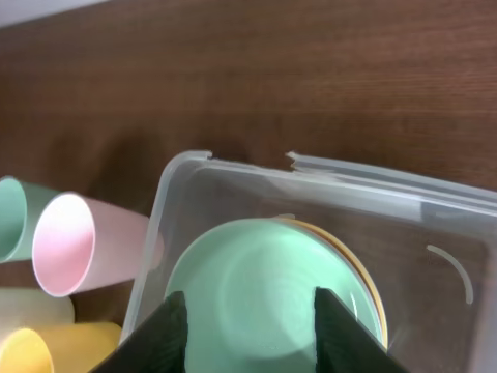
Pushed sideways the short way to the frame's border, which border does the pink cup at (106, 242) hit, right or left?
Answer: left
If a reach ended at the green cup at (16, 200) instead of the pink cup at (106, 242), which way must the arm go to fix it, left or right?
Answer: right
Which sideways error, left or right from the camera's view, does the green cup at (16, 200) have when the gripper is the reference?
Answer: left
